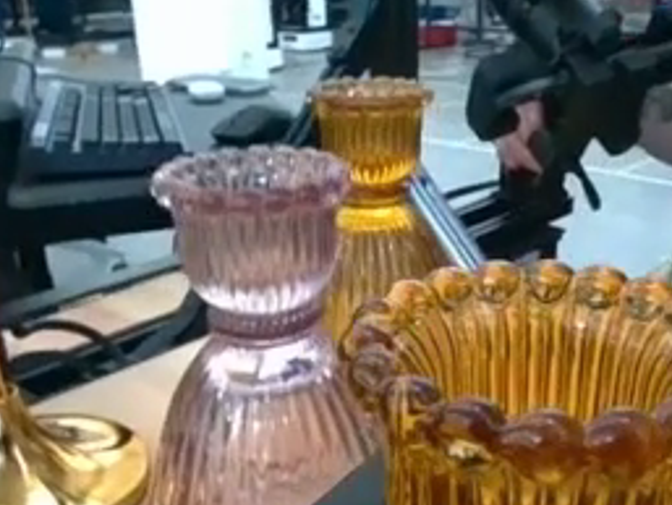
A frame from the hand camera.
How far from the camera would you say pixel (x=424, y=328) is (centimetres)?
Approximately 9 cm.
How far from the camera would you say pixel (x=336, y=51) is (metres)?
Looks like 0.65 m.
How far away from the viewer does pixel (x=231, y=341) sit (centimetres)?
I'd say 18 cm.
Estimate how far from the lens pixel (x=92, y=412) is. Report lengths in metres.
Estimated at 0.26 m.
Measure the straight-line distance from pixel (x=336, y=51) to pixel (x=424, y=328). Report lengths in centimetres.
58 cm
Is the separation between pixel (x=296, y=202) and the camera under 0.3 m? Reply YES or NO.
YES
